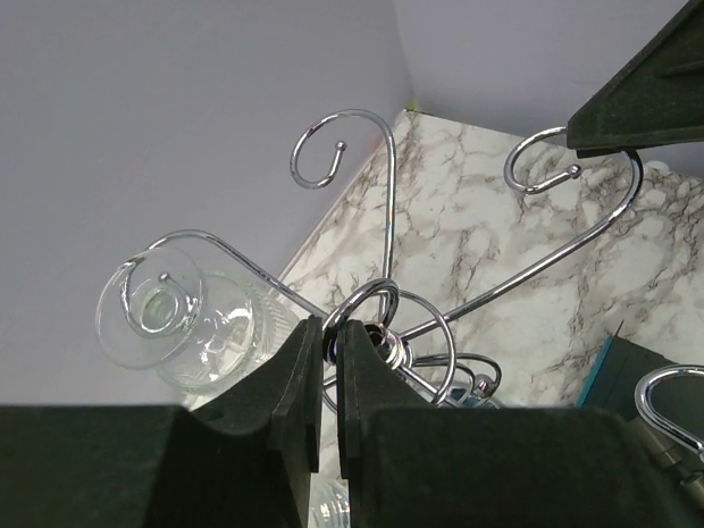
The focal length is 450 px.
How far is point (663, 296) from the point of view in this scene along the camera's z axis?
46.2cm

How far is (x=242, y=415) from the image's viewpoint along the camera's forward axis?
7.1cm

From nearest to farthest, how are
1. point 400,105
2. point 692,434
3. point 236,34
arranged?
point 692,434, point 236,34, point 400,105

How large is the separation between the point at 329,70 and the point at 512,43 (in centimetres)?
23.3

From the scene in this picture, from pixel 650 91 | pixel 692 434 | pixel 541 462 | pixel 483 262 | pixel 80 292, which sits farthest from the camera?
pixel 483 262

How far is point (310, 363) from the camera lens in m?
0.112

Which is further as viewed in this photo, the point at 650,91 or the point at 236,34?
the point at 236,34

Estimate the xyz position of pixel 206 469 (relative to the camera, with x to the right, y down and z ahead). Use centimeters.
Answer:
(-1.5, 2.1, 4.5)

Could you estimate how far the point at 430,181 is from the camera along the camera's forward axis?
2.059 ft

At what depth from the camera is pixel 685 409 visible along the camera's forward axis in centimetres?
36.7

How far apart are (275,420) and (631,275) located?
20.45 inches

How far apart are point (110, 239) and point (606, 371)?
47.4 centimetres

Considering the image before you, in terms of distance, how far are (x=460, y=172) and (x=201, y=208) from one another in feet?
1.146

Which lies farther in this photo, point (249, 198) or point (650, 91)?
point (249, 198)

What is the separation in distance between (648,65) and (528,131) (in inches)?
20.77

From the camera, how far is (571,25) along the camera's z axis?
1.646ft

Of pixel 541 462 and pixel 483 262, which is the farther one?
pixel 483 262

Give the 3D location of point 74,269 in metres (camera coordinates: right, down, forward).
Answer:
(-0.250, 0.005, 0.397)

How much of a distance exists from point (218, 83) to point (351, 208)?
258 millimetres

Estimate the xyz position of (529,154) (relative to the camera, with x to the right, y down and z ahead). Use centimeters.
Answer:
(24.1, -14.8, 60.4)

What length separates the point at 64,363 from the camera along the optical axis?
1.381ft

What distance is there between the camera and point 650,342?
0.443m

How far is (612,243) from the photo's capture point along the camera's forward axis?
507 millimetres
